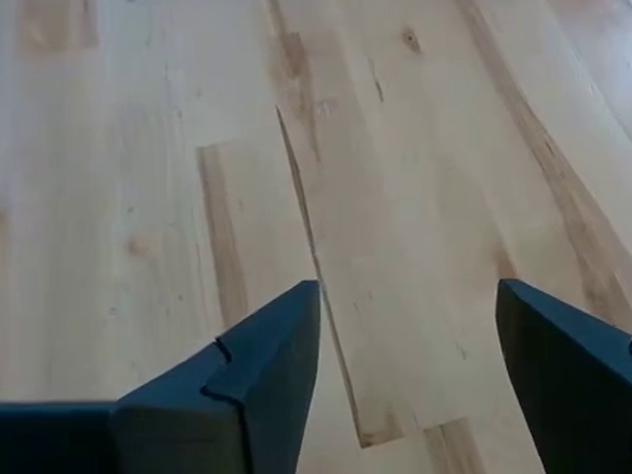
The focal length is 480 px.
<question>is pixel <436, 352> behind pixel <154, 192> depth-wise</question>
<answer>no</answer>
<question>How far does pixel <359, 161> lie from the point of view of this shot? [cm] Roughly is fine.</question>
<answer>~24 centimeters</answer>
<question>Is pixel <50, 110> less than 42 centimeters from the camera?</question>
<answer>yes</answer>
